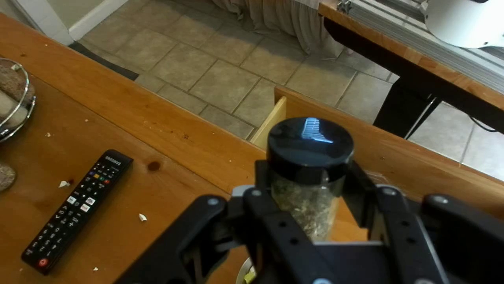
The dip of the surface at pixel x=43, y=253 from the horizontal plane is 4 degrees.
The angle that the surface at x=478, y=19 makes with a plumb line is 8 degrees.
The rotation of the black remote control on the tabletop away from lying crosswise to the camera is 63 degrees.
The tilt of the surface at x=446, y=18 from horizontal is 84 degrees.
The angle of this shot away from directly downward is 30 degrees.
